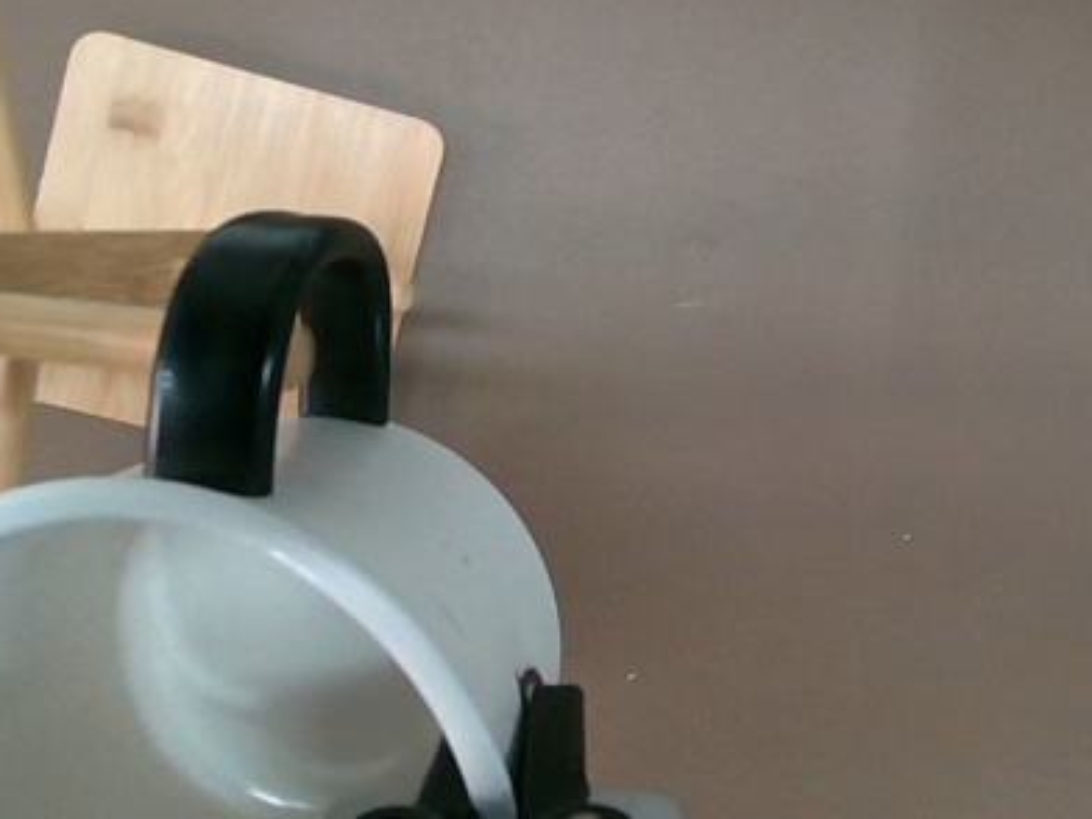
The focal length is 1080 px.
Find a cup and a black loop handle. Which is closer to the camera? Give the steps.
Cup: at (235, 642), depth ~ 20.2 cm
Black loop handle: at (266, 271), depth ~ 14.0 cm
Compare the depths: 14.0 < 20.2
Closer: black loop handle
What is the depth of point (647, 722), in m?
0.510
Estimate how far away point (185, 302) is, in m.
0.135
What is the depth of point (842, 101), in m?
0.491
